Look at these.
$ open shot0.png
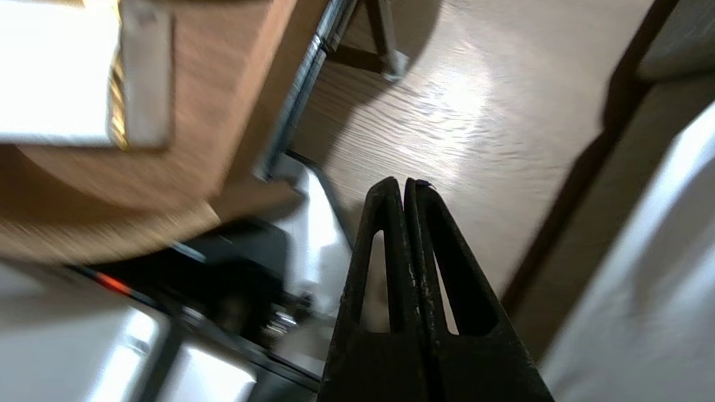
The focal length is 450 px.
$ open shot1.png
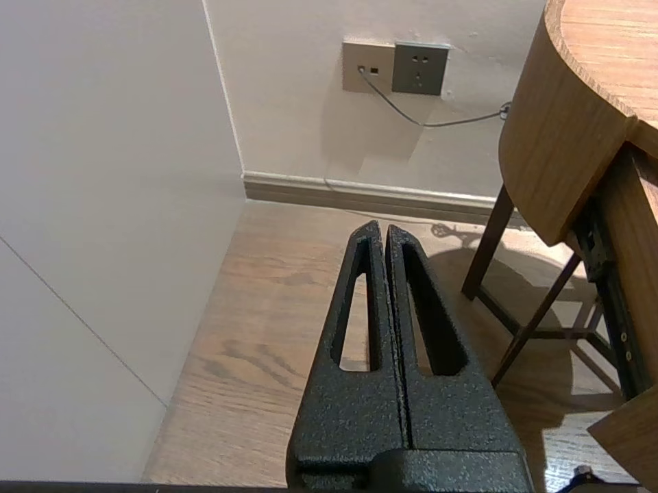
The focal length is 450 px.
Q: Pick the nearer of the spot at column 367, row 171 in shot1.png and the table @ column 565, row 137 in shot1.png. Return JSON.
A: {"value": "table @ column 565, row 137 in shot1.png"}
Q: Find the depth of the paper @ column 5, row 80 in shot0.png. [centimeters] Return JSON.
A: {"value_cm": 27.4}
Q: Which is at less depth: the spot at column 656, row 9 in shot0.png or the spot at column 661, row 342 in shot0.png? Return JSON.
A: {"value": "spot at column 661, row 342 in shot0.png"}
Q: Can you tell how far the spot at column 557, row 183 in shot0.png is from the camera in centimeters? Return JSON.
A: {"value_cm": 75.3}
